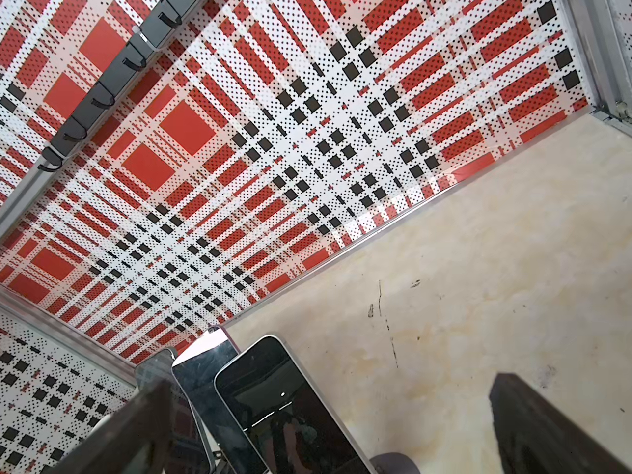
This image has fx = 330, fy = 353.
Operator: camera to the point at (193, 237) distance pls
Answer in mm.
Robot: 723 mm
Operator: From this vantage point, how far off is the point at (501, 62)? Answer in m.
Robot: 0.471 m
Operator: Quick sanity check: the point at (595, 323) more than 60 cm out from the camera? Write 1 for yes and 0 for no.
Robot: 0
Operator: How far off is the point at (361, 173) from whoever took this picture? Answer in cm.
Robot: 61.0 cm
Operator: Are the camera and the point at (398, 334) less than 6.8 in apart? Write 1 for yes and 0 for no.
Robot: 0
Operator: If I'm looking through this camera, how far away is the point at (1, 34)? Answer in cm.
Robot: 50.7 cm
